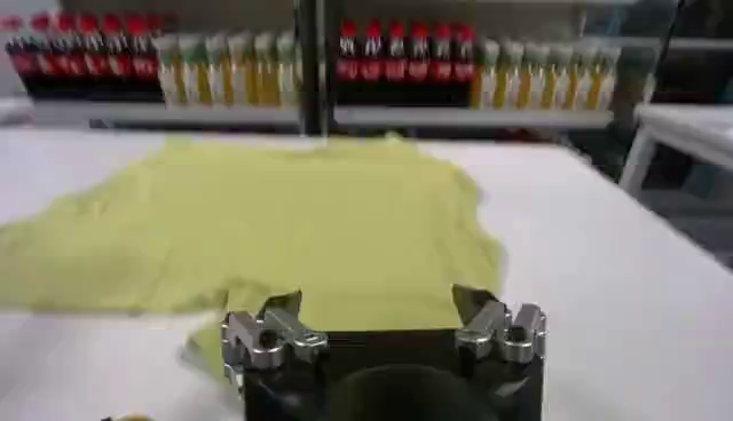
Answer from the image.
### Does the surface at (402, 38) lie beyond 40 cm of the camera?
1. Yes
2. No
1

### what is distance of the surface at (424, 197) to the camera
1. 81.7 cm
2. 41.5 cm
2

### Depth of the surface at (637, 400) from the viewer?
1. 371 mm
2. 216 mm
2

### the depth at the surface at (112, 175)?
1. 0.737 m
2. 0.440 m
2

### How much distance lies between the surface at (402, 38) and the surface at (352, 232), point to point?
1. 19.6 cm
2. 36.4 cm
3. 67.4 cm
3

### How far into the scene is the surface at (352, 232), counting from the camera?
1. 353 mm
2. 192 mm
1

